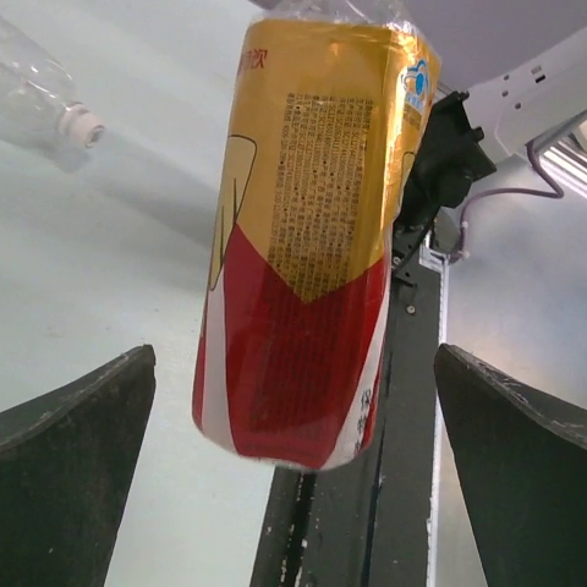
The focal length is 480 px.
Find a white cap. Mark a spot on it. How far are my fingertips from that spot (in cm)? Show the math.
Where the fingertips would meet: at (294, 354), depth ≈ 14.9 cm
White cap: at (80, 125), depth ≈ 39.1 cm
Ahead = object depth - fingertip depth = 39.1 - 14.9 = 24.2 cm
Right of the fingertips ≈ -18.0 cm
Down from the fingertips ≈ -15.9 cm
Total distance = √(ahead² + right² + down²) = √(24.2² + (-18.0)² + (-15.9)²) = 34.1 cm
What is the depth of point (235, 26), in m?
0.597
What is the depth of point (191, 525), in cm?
33.9
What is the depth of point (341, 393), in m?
0.145
